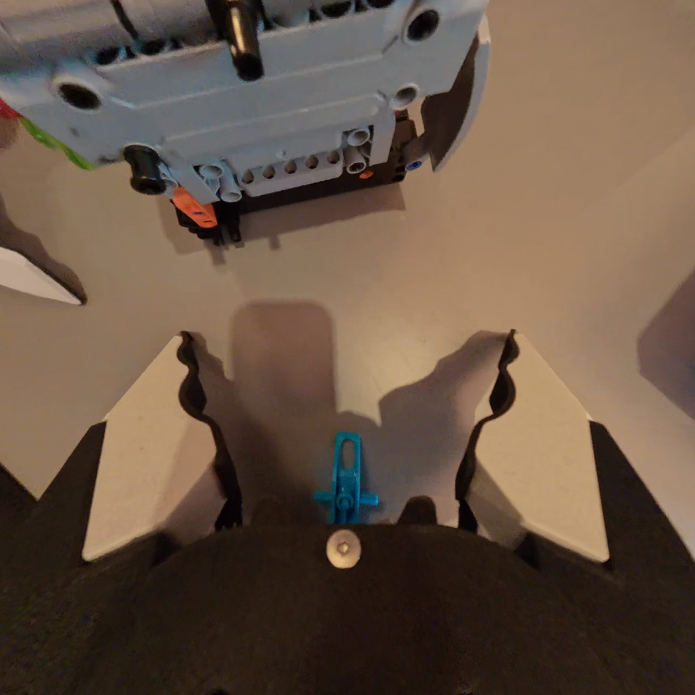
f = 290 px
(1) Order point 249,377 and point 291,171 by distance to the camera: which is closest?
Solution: point 291,171
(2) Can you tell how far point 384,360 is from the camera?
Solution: 0.141 metres
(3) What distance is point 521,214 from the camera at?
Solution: 0.144 metres
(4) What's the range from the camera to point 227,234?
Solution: 0.144 metres
